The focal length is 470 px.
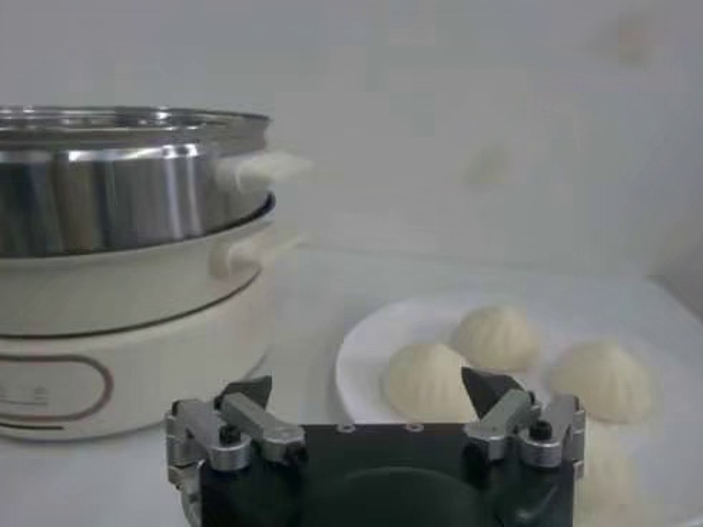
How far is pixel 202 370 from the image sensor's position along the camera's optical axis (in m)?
0.350

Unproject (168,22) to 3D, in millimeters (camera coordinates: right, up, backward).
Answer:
(-271, 356, -697)

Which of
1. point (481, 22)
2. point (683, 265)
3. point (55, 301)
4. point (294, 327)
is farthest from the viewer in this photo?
point (683, 265)

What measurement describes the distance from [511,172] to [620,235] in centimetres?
18.6

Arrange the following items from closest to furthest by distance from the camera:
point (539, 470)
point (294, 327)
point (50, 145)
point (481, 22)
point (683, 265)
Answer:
point (539, 470), point (50, 145), point (294, 327), point (481, 22), point (683, 265)

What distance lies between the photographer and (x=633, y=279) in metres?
0.706

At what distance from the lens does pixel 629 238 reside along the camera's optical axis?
68.7 cm

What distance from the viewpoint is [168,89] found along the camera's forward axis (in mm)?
723

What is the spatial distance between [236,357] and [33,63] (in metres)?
0.679

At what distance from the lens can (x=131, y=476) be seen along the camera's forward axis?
0.314 meters

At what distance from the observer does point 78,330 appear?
290 mm

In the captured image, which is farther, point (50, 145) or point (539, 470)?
point (50, 145)

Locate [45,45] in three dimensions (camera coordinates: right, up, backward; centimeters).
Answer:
(-48.0, 34.1, -73.3)

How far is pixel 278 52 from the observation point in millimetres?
680

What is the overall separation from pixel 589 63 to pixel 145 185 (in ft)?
1.950

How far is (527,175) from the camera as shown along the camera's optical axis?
675 millimetres

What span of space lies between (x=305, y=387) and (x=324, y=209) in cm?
36.3

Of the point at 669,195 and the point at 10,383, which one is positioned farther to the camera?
the point at 669,195

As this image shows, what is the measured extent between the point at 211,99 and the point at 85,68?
0.707ft

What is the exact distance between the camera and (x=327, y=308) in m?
0.579

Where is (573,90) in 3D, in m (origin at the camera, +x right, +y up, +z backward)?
(0.297, 0.230, -0.634)

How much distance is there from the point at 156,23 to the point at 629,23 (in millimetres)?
652

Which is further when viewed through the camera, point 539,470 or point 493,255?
point 493,255
